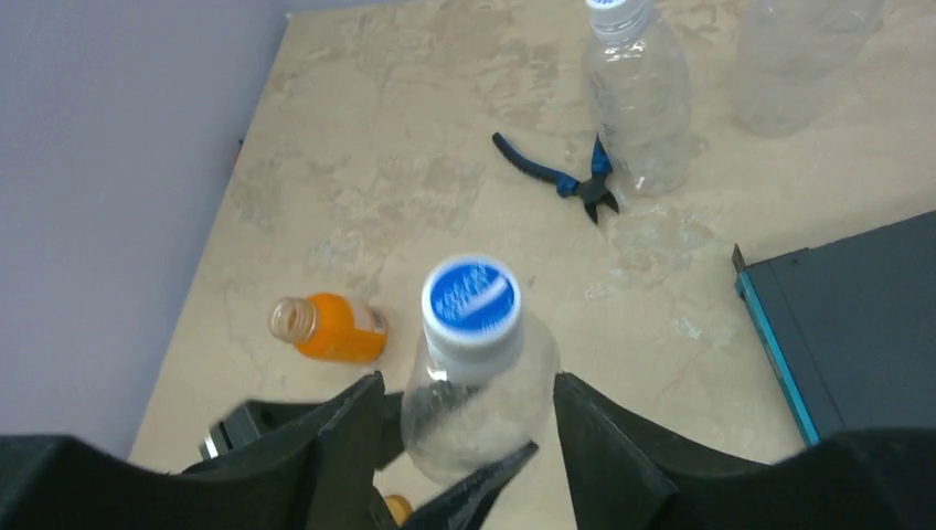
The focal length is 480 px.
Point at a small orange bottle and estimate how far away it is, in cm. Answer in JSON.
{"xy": [332, 328], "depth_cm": 42.7}
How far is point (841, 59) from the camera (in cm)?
30.0
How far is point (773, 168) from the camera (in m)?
0.39
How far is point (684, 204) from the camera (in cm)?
41.0
